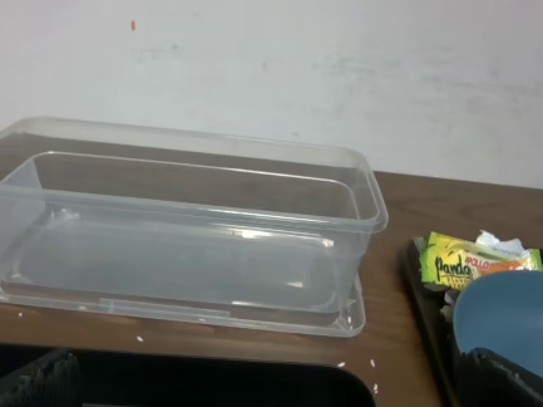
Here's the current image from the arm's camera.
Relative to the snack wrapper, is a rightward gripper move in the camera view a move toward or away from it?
Toward
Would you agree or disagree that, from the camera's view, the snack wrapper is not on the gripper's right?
Disagree
